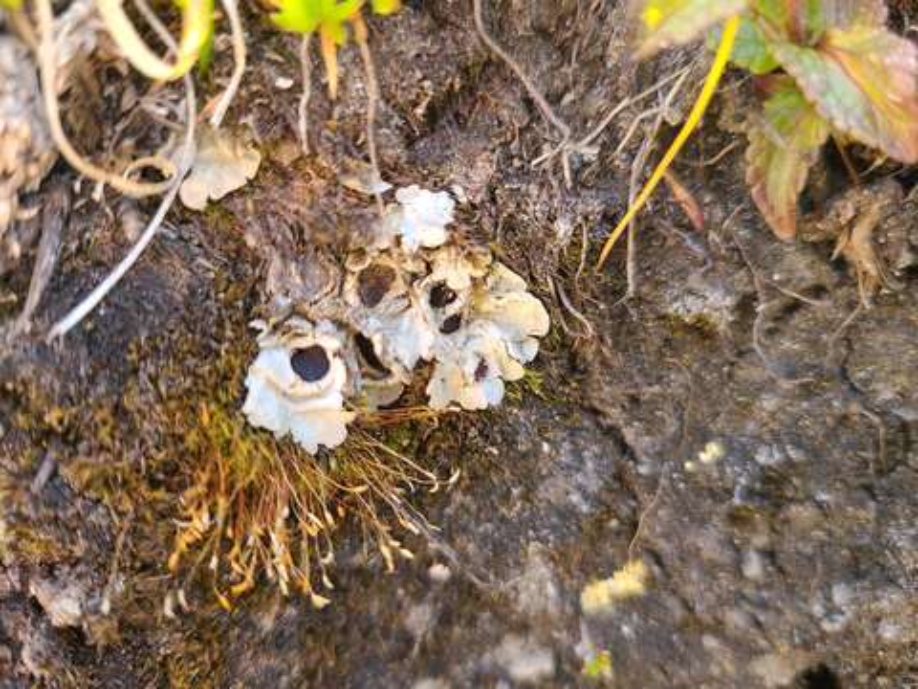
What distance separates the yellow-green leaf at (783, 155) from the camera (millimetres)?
160

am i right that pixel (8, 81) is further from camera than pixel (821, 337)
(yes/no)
no

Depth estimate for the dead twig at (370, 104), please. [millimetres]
163

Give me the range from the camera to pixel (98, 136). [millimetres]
158

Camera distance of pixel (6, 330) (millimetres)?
158

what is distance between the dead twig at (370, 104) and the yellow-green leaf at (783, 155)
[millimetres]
50

